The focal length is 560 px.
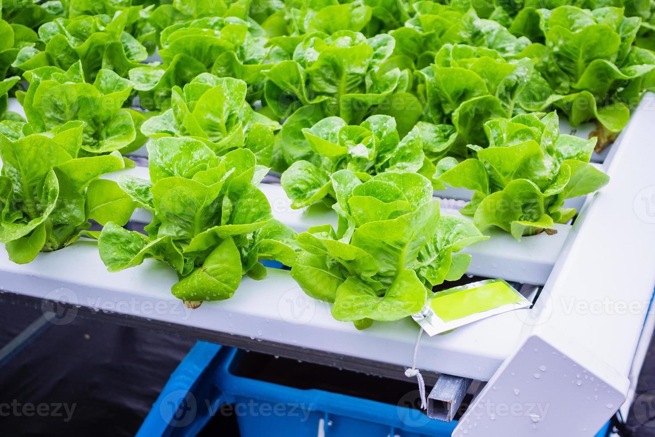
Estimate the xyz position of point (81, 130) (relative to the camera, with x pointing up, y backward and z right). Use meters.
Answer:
(0.11, -0.72, -0.32)

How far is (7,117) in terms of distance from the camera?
0.99 meters

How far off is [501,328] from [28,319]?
54.9 inches

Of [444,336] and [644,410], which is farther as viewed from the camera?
[644,410]

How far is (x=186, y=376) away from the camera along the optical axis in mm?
1043

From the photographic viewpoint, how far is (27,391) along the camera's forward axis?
52.4 inches

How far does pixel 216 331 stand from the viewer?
67cm

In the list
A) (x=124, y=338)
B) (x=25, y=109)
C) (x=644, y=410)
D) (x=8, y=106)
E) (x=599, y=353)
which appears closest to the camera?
(x=599, y=353)

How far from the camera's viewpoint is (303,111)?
886 mm

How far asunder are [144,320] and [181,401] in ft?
1.22

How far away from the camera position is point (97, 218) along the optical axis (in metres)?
0.74

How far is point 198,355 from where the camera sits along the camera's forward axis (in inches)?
42.4

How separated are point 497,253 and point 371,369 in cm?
22

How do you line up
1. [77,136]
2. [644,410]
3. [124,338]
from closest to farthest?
[77,136], [644,410], [124,338]

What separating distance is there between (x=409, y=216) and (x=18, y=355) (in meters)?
1.28

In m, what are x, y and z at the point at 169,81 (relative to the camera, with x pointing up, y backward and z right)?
(0.24, -0.96, -0.27)

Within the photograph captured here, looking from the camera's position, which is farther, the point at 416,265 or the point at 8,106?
the point at 8,106

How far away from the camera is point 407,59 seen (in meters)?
1.01

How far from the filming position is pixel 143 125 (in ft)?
2.60

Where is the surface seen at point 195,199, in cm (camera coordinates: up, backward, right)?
(2, -60, -14)

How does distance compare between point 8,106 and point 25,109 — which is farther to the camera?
point 8,106

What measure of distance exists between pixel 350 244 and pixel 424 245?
0.09m

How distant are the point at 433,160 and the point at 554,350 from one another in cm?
42
